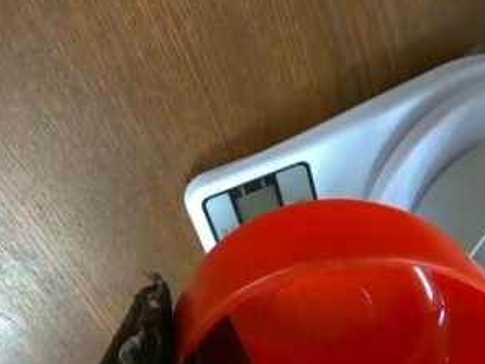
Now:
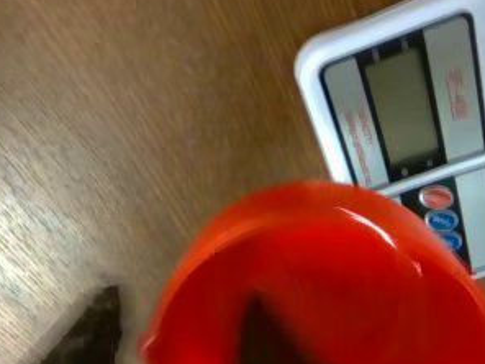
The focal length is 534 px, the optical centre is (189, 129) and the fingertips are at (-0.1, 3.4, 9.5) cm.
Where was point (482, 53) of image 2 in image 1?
[317, 188]
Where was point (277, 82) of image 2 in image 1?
[171, 205]
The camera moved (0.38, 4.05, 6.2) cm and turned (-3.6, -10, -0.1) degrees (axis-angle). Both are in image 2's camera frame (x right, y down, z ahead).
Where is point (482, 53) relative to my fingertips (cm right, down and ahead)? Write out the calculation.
In image 1: (317, 188)
Lens distortion: small
Corrected for the turn = (317, 188) rotated by (3.6, 10, 0.1) degrees = (420, 157)
Parallax in y = 157 - 53 = 104 px
Pixels from centre = 157 - 129 = 28 px
Depth = (focal length · move down - pixels from centre · move ahead) / parallax = (534 · 4.05 - 28 · 6.2) / 104 = (2162.7 - 173.6) / 104 = 1989.1 / 104 = 19.1 cm
Right of the camera = (x - centre x) · depth / focal length = (482 - 189) · 19.1 / 534 = 10.5 cm
Down from the camera = (y - centre y) · depth / focal length = (53 - 129) · 19.1 / 534 = -2.7 cm
Offset = (right, down, depth) - fingertips = (10.5, -2.7, 19.1) - (-0.1, 3.4, 9.5) = (10.6, -6.1, 9.6) cm
Between the fingers? no
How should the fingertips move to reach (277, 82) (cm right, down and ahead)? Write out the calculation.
In image 1: (171, 205)
Lens distortion: small
Corrected for the turn = (171, 205) rotated by (3.6, 10, 0.1) degrees = (264, 172)
Parallax in y = 172 - 82 = 90 px
Pixels from centre = 172 - 129 = 43 px
Depth = (focal length · move down - pixels from centre · move ahead) / parallax = (534 · 4.05 - 43 · 6.2) / 90 = (2162.7 - 266.6) / 90 = 1896.1 / 90 = 21.1 cm
Right of the camera = (x - centre x) · depth / focal length = (277 - 189) · 21.1 / 534 = 3.5 cm
Down from the camera = (y - centre y) · depth / focal length = (82 - 129) · 21.1 / 534 = -1.9 cm
Offset = (right, down, depth) - fingertips = (3.5, -1.9, 21.1) - (-0.1, 3.4, 9.5) = (3.6, -5.3, 11.6) cm
Between the fingers? no
